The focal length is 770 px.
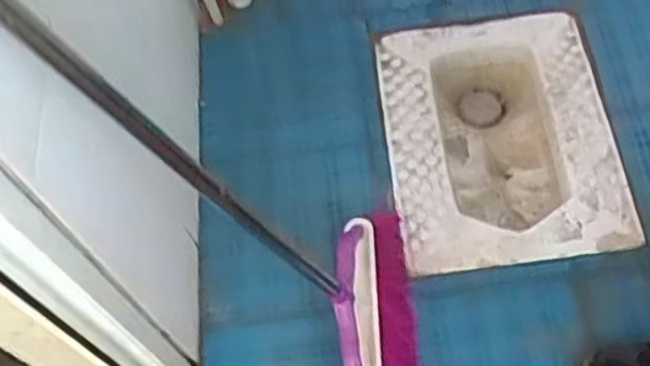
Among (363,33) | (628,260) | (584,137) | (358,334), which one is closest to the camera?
(358,334)

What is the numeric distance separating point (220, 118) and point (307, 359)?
44.3cm

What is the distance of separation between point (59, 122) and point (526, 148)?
0.780 m

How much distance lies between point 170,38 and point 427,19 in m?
0.498

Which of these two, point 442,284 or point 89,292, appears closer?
point 89,292

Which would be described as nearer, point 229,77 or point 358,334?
point 358,334

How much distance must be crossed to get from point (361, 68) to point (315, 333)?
0.473 metres

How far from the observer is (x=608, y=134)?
125.9cm

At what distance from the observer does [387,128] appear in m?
1.303

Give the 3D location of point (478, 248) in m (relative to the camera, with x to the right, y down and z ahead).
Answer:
(0.240, 0.102, 1.183)

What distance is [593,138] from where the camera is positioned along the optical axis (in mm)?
1251

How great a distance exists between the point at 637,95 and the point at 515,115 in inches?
8.84

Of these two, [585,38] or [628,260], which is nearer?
[628,260]

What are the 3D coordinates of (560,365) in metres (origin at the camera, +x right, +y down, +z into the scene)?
(0.340, 0.263, 1.076)

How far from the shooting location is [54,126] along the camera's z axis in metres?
1.063

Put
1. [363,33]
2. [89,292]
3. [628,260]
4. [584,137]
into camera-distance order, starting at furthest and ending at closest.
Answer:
[363,33] > [584,137] > [628,260] > [89,292]

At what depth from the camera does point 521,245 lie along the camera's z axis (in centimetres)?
117.6

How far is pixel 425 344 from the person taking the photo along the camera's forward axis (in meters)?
1.120

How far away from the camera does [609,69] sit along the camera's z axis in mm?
1325

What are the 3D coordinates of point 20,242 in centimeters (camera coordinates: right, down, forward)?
(-26.9, 5.3, 71.0)

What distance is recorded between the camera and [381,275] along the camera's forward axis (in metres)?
1.107

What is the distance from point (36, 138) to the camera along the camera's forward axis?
3.479ft

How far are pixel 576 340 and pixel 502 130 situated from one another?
450 millimetres
